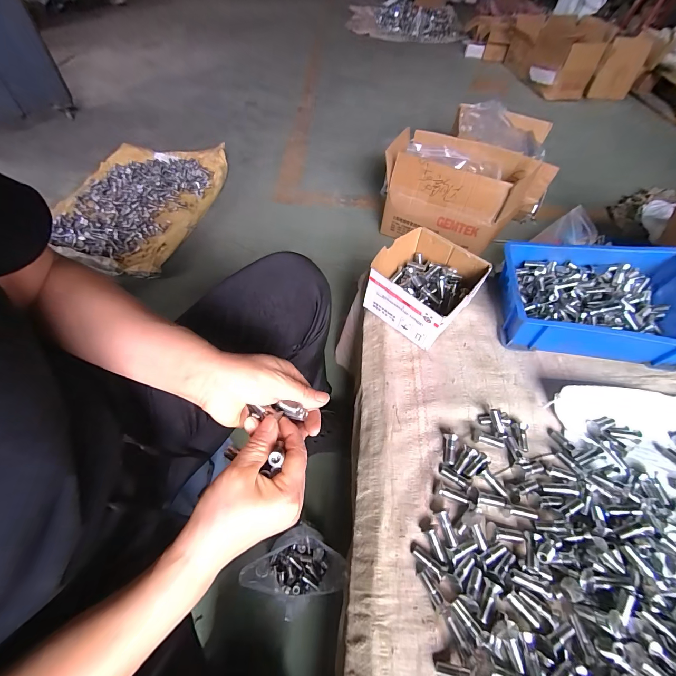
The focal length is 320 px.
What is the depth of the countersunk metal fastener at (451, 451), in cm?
39.0
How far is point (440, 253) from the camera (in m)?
0.461
